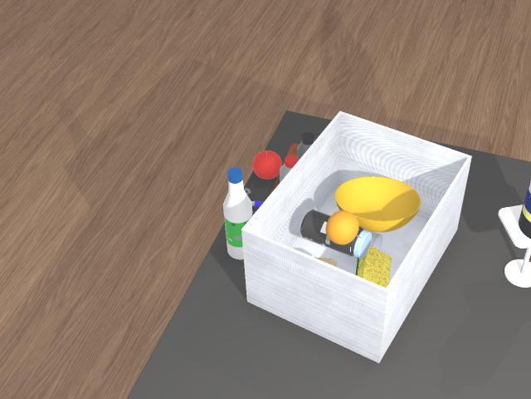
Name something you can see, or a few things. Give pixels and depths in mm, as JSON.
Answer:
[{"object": "bowl", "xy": [378, 202], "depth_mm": 1731}]

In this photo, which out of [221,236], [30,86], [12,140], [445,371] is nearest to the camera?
[445,371]

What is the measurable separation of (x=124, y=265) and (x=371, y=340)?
1.412 metres

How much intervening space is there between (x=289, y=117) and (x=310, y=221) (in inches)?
20.53

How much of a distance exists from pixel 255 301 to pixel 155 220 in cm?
131.0

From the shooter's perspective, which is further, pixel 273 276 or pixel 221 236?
pixel 221 236

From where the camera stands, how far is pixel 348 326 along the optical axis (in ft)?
5.006

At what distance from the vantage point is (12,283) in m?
2.710

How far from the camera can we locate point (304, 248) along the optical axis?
69.20 inches

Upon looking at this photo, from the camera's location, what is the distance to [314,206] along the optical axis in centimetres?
180.0

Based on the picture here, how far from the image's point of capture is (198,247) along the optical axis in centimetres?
279.9

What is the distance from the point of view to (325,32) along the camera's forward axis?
370.3 cm

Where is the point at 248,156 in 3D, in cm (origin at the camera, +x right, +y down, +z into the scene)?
(-6.6, -16.6, 312.2)

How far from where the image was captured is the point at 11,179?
10.078 ft

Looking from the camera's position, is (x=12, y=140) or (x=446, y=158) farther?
(x=12, y=140)

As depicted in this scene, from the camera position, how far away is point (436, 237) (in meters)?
1.602

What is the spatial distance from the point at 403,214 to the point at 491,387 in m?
0.393

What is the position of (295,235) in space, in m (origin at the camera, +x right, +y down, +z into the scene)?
(0.066, 0.079, 1.764)
